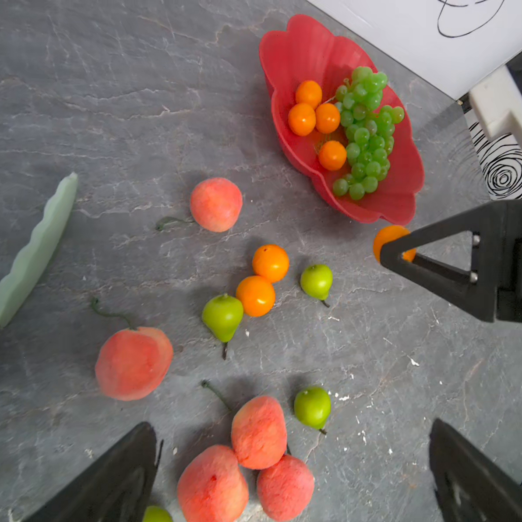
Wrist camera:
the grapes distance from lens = 36.5 centimeters.
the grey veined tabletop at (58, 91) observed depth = 22.2 centimeters.
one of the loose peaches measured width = 3.8 centimeters.
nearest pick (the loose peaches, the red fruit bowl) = The loose peaches.
